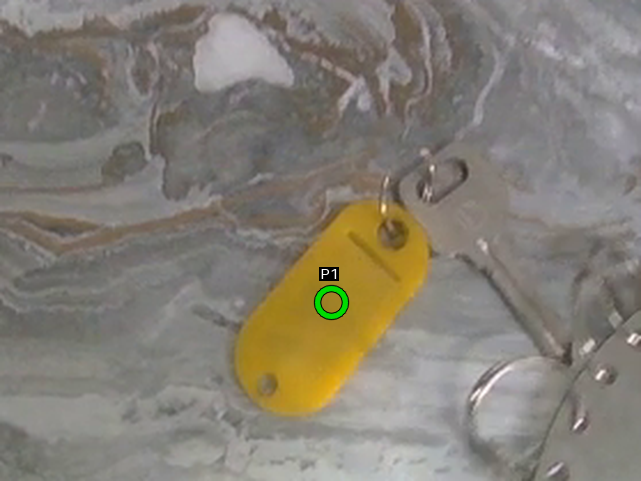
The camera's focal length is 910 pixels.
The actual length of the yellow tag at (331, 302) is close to 5.0 centimetres.
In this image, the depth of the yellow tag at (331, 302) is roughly 17.8 centimetres.
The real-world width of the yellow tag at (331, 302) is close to 2.2 centimetres.
